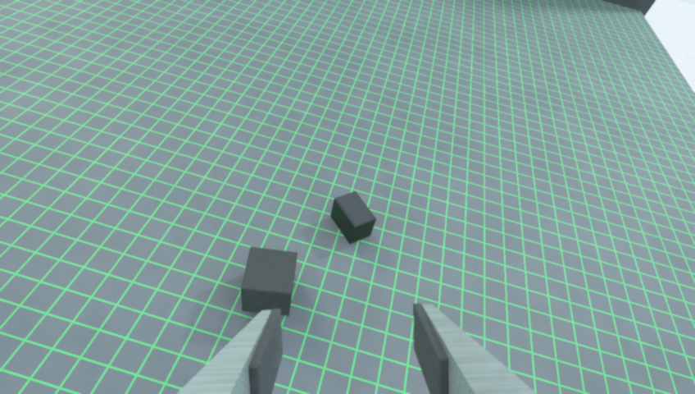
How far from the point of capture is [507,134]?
16.53 inches

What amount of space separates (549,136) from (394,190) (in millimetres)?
206

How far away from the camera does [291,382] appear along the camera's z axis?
0.743 ft

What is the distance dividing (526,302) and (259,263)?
189mm

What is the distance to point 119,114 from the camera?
343mm

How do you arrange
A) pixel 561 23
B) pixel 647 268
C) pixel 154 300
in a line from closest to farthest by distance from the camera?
pixel 154 300 → pixel 647 268 → pixel 561 23

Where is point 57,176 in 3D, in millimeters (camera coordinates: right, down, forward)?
(-208, -14, 291)

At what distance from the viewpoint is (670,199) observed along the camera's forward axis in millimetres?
393

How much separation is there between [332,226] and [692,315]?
279mm

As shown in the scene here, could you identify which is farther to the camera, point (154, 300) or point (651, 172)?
point (651, 172)

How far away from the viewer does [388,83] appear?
445mm

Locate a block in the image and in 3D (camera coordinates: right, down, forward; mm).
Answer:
(352, 217), at (4, 14, 283)

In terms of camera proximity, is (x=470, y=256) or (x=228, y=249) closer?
(x=228, y=249)

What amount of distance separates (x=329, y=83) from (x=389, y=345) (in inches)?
10.95

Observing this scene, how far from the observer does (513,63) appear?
0.527 metres

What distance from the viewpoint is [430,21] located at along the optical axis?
0.568 m

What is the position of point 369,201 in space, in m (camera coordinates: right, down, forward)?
(0.017, 0.004, 0.326)

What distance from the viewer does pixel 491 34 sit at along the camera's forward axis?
0.575 meters
